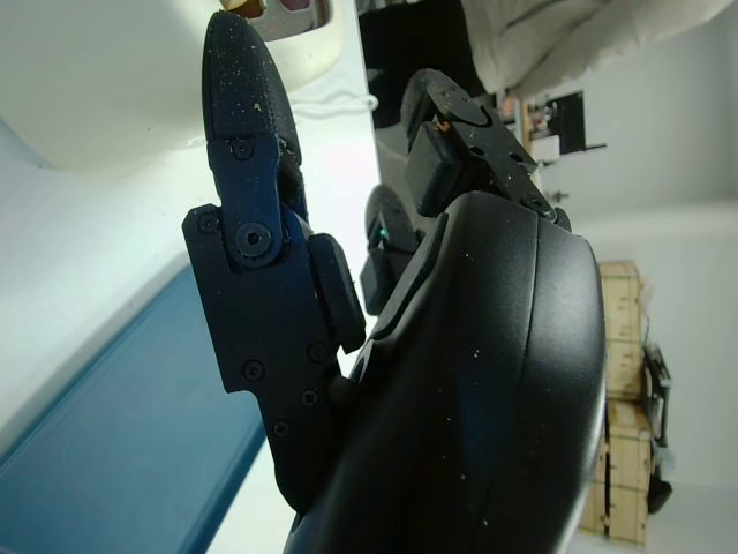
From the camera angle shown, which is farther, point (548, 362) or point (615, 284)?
point (615, 284)

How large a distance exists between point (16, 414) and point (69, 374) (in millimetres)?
32

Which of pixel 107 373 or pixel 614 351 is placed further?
pixel 614 351

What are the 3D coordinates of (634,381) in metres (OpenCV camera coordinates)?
(2.434, 0.966, 3.001)

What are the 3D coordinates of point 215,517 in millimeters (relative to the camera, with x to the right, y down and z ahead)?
(-129, 223, 311)

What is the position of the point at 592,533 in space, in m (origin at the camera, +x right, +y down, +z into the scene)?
(1.885, 2.103, 2.707)

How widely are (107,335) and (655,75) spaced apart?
4271mm

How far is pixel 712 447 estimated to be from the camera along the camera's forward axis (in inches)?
111.88

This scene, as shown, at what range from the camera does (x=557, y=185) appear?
333.3 centimetres

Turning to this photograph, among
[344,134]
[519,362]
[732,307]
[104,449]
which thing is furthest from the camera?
[732,307]

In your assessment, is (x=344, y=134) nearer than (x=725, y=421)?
Yes

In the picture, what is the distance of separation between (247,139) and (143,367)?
24.4cm

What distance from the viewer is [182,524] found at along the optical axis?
28.4 centimetres

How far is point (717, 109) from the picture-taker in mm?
2806

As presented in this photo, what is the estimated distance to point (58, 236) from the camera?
0.204 meters

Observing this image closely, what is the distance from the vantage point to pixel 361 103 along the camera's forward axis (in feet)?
1.751

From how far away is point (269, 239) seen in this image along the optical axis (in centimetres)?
7.2

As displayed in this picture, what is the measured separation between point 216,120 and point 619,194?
396.4 cm

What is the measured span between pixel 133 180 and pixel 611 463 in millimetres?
3565

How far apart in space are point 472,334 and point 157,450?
0.971 feet

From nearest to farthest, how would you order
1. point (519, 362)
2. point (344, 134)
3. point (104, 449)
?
point (519, 362) → point (104, 449) → point (344, 134)

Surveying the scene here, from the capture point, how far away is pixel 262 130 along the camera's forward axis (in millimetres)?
74

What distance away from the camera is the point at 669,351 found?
116.29 inches
